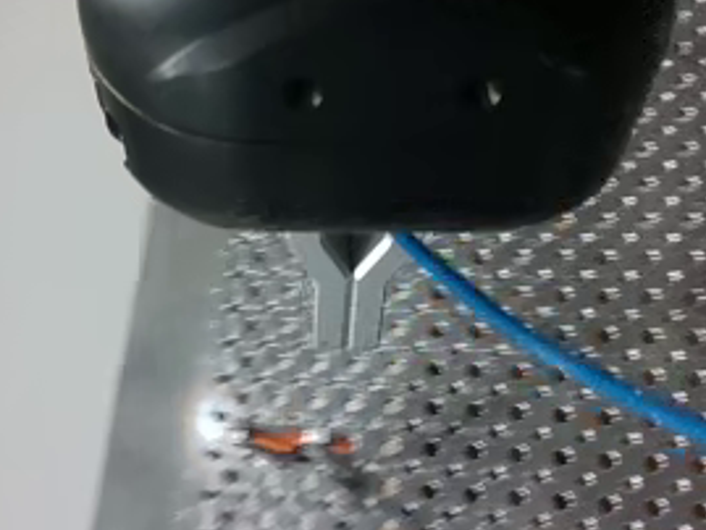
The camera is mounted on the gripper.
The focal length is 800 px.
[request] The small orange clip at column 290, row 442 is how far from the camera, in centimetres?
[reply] 40.1
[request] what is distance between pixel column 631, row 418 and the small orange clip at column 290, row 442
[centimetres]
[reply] 16.2
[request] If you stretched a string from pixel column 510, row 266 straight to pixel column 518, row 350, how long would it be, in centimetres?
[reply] 4.5
